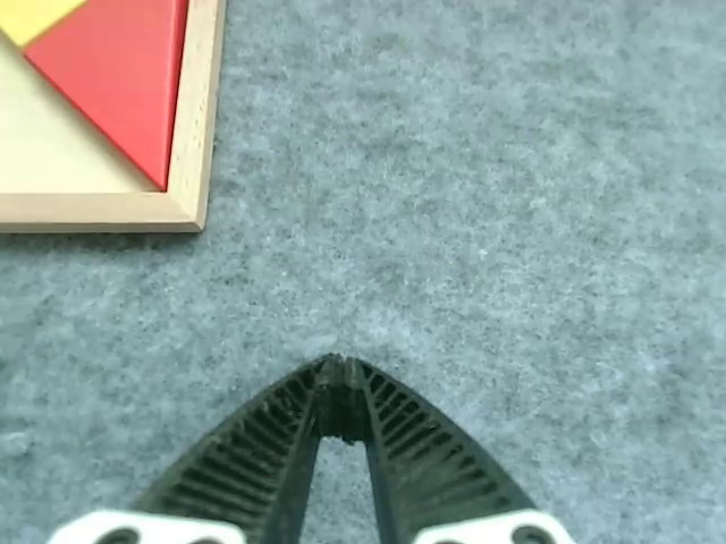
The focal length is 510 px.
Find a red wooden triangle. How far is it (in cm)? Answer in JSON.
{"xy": [111, 56], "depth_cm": 16.2}
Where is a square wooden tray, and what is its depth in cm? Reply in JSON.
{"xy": [66, 181], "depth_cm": 15.9}
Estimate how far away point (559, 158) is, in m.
0.166
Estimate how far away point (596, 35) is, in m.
0.179
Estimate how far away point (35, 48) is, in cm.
16.2
